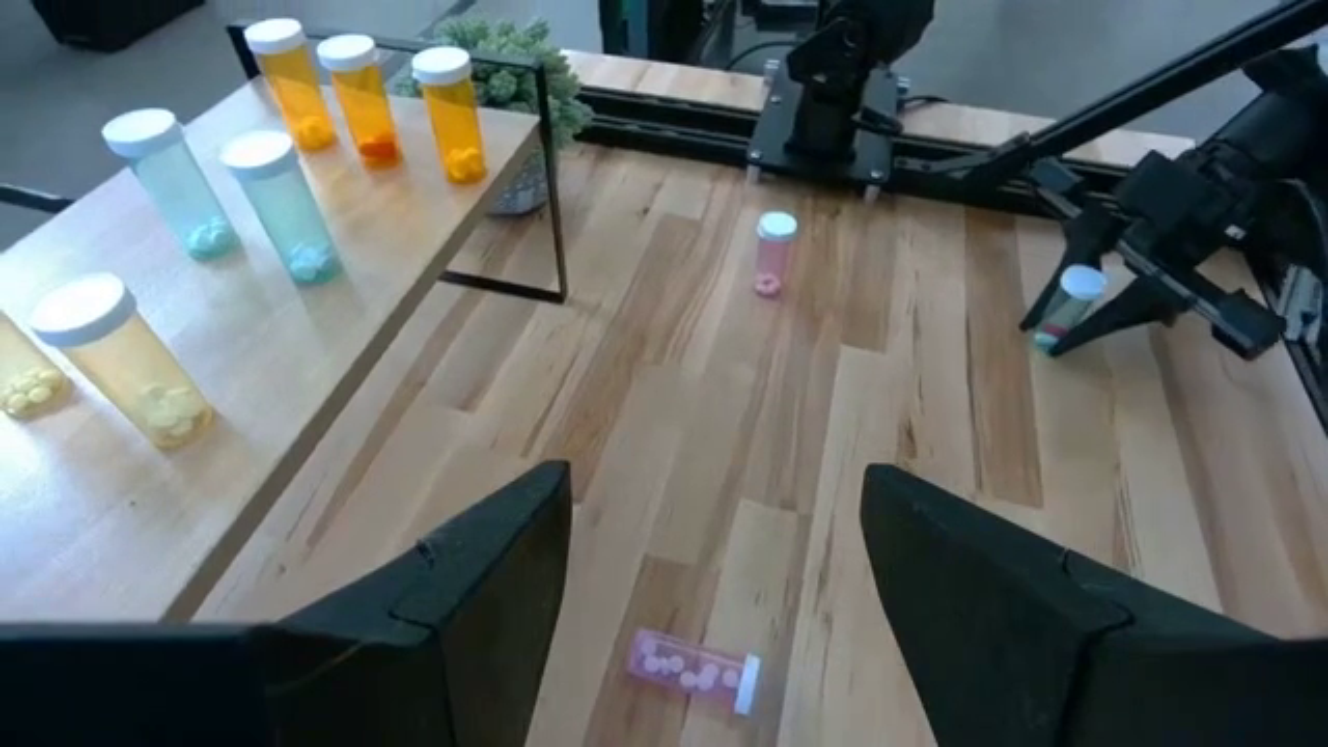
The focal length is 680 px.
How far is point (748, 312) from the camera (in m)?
0.502
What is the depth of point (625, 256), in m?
0.542
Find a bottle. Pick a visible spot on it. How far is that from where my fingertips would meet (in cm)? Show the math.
Where the fingertips would meet: at (731, 497), depth ≈ 11.0 cm
Bottle: at (1069, 306), depth ≈ 44.6 cm
Forward = object depth - fingertip depth = 44.6 - 11.0 = 33.6 cm
Right of the fingertips ≈ 25.8 cm
Down from the fingertips ≈ -6.8 cm
Total distance = √(forward² + right² + down²) = √(33.6² + 25.8² + (-6.8)²) = 42.9 cm
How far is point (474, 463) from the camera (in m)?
0.415
